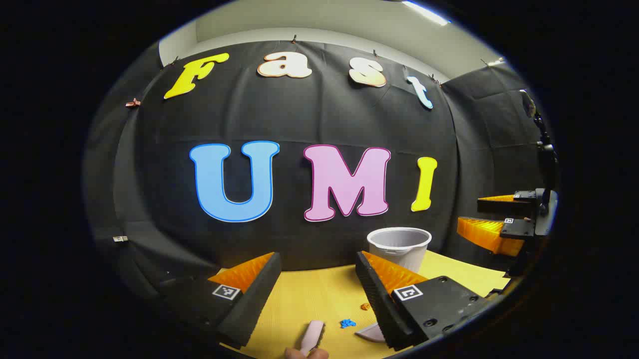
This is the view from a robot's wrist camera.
Give me the direct distance from the spot at pixel [249, 203] to the yellow desktop located at [314, 293]. I need it in cm. A rough figure will do. Leave out the unit.
43
What's the z-distance of the spot at pixel [395, 137] from the camera? I need it in cm. A rough figure will do. Leave out the unit.
60
the depth at the spot at pixel [249, 203]? I need it in cm. A rough figure will do. Leave out the unit.
48
Find the distance between the yellow desktop located at [314, 293] and the camera. I need it in cm. A rough figure will do. Leave out the unit.
44
How much distance separates the camera from the spot at pixel [331, 167]? I need it in cm. A rough figure will do. Leave out the unit.
54
The spot at pixel [289, 297] — depth? I need it in cm. A rough figure will do. Leave out the unit.
41
Please verify whether the lens is less than 22 centimetres from the spot at pixel [206, 247]. True or false?
false
